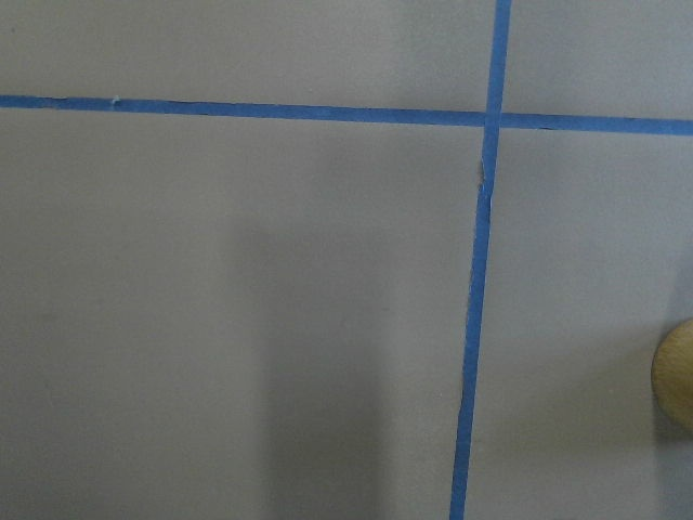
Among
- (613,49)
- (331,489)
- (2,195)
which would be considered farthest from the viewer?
(2,195)

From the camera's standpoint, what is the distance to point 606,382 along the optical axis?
339 millimetres

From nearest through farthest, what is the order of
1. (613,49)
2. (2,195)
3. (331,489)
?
(613,49) < (331,489) < (2,195)

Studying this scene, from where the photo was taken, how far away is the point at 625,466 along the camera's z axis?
1.112 ft

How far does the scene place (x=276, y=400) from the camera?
0.37m

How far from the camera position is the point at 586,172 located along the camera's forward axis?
0.34m

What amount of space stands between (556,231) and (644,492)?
0.612 feet

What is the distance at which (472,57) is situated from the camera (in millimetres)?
347

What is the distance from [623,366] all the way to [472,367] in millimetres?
99

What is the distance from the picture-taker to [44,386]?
40.0 centimetres

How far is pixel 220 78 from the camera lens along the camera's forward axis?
0.37 meters

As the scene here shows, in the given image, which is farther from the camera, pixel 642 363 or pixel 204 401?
pixel 204 401

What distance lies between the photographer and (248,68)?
37.0cm

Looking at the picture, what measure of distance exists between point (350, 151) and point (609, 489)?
295 millimetres

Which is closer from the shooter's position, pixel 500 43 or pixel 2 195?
pixel 500 43

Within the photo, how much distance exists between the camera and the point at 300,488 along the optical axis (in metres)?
0.37

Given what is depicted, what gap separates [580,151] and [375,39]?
0.16 m

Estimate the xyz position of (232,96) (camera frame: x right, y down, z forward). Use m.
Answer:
(-0.086, -0.120, 0.373)

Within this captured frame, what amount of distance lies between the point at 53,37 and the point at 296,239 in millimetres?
253

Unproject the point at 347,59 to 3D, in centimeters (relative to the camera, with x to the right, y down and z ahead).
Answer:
(-0.1, -14.3, 36.0)

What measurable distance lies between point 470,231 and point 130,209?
0.26 m

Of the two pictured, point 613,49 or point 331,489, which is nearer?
point 613,49

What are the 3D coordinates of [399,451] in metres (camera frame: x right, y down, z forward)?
(0.037, 0.139, 0.361)
